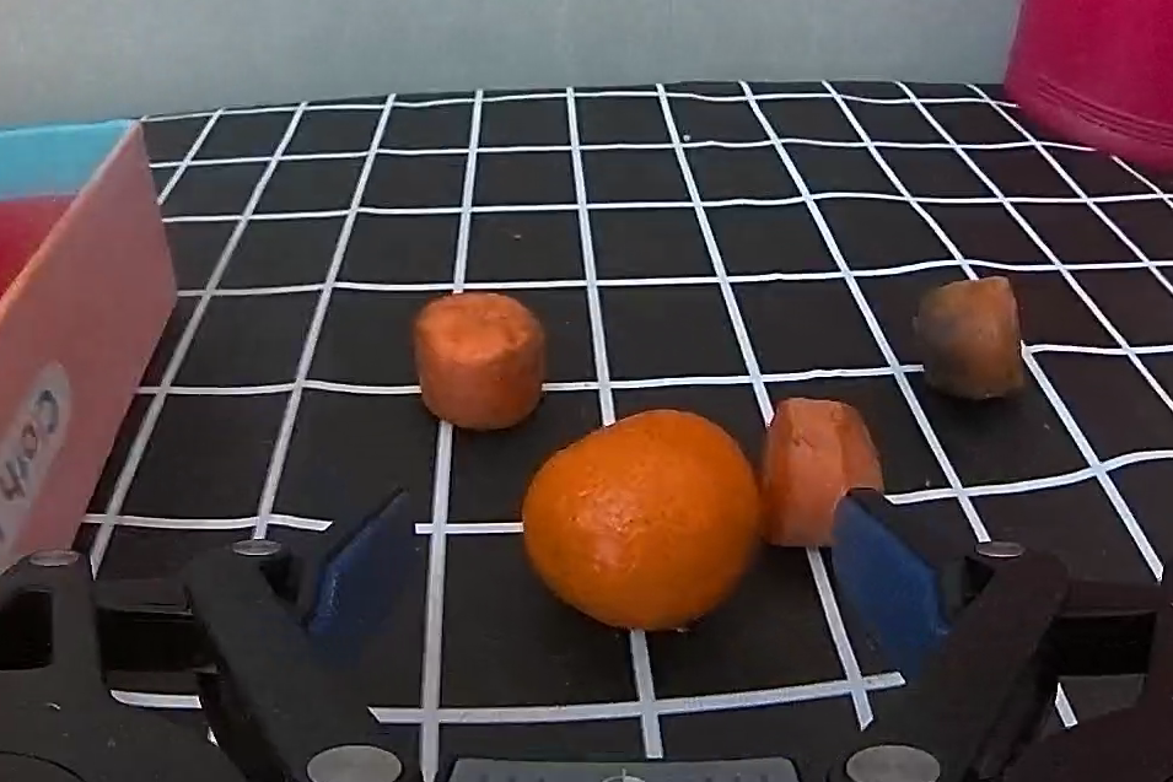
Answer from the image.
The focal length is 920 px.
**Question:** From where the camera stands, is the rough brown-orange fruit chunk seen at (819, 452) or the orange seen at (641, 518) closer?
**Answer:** the orange

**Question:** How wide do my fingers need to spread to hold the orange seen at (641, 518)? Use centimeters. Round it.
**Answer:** 4 centimeters

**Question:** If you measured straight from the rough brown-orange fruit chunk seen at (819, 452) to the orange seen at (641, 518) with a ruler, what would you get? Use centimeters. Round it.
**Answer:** 4 centimeters

